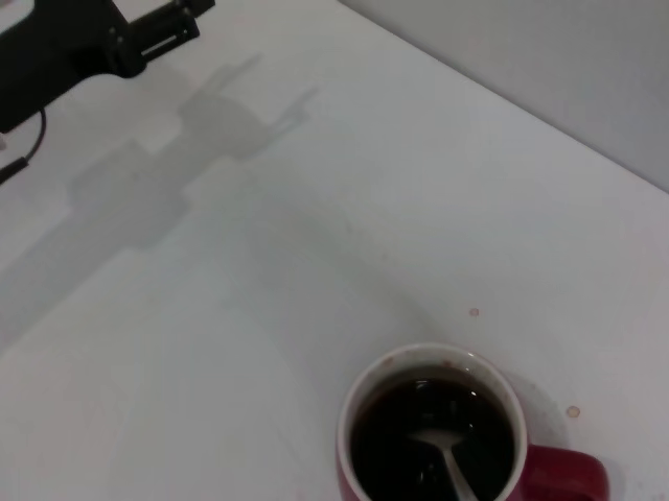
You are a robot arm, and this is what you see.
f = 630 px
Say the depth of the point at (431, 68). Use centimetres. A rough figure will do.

49

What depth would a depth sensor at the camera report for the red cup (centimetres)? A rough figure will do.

29

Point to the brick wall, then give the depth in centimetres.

No brick wall visible.

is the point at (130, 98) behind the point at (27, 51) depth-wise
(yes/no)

Yes.

